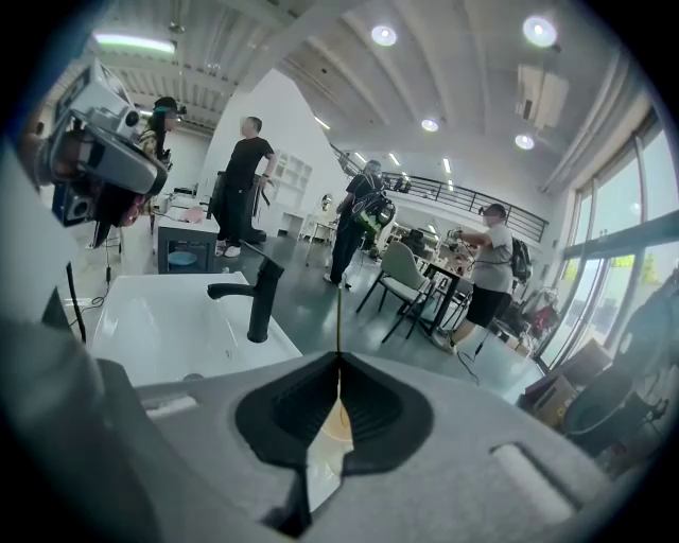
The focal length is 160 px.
Depth-wise, point 472,195 or point 307,311: which comes first? Answer in a sentence.

Between point 472,195 and point 307,311, the lens is nearest to point 307,311.

Which is at a greater distance from the camera, point 328,310 or point 303,190? Answer in a sentence.

Comparing how far point 328,310 and point 303,190 are from the camera, the farther is point 303,190.

Compute the depth of point 317,171 in camera coordinates. Answer in a sentence.

Seen from the camera, point 317,171 lies at a depth of 3.79 m.

At what distance from the camera does point 283,316 appear? Answer in a sentence.

From the viewpoint of this photo, point 283,316 is 1.19 m away.

At what distance from the camera does point 462,203 appear? Answer in a sentence.

The camera sees point 462,203 at a depth of 4.31 m.

Distance between point 283,316 and point 303,190 please
Answer in a sentence.

Taking depth into account, point 283,316 and point 303,190 are 3.60 m apart.

Judging from the image, how far is point 472,195 from point 317,171? Tell me briefly.

Straight-line distance, point 472,195 to point 317,171: 4.98 m.

